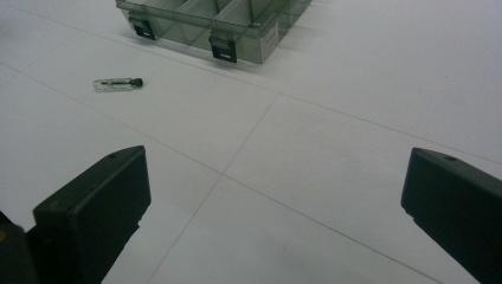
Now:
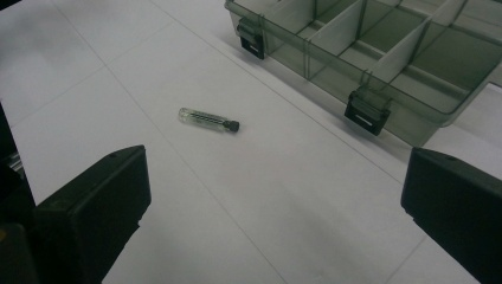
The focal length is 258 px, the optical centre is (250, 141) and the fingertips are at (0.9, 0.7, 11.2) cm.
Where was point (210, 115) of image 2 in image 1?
[117, 79]
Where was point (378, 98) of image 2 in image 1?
[222, 33]
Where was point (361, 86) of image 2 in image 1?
[213, 30]
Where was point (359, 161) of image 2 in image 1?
[227, 81]
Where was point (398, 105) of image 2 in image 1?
[238, 35]
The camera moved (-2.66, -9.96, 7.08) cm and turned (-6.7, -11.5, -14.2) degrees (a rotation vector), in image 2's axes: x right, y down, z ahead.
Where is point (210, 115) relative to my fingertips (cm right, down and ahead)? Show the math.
Same point in image 1: (117, 79)
Lens distortion: small
With the camera's turn undone = (117, 79) rotated by (6.7, 11.5, 14.2) degrees = (194, 28)
Disparity in y = 28 - 115 = -87 px
Pixels from centre = 28 - 141 = -113 px
Depth = (focal length * move down - pixels from centre * move ahead) / disparity = (258 * (-9.96) - (-113) * 7.08) / (-87) = (-2569.68 - (-800.04)) / (-87) = -1769.64 / (-87) = 20.3 cm
Right of the camera = (x - centre x) * depth / focal length = (210 - 250) * 20.3 / 258 = -3.1 cm
Down from the camera = (y - centre y) * depth / focal length = (115 - 141) * 20.3 / 258 = -2.0 cm
From the fingertips = (right, down, depth) - fingertips = (-3.1, -2.0, 20.3) - (0.9, 0.7, 11.2) = (-4.0, -2.7, 9.1) cm
Would closing now pinch that exact spot? no
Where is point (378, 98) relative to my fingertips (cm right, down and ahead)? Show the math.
Same point in image 1: (222, 33)
Lens distortion: small
With the camera's turn undone = (222, 33) rotated by (6.7, 11.5, 14.2) degrees = (307, -3)
Disparity in y = -3 - 98 = -101 px
Pixels from centre = -3 - 141 = -144 px
Depth = (focal length * move down - pixels from centre * move ahead) / disparity = (258 * (-9.96) - (-144) * 7.08) / (-101) = (-2569.68 - (-1019.52)) / (-101) = -1550.16 / (-101) = 15.3 cm
Right of the camera = (x - centre x) * depth / focal length = (378 - 250) * 15.3 / 258 = 7.6 cm
Down from the camera = (y - centre y) * depth / focal length = (98 - 141) * 15.3 / 258 = -2.5 cm
From the fingertips = (right, down, depth) - fingertips = (7.6, -2.5, 15.3) - (0.9, 0.7, 11.2) = (6.7, -3.2, 4.1) cm
Would closing now pinch that exact spot? no
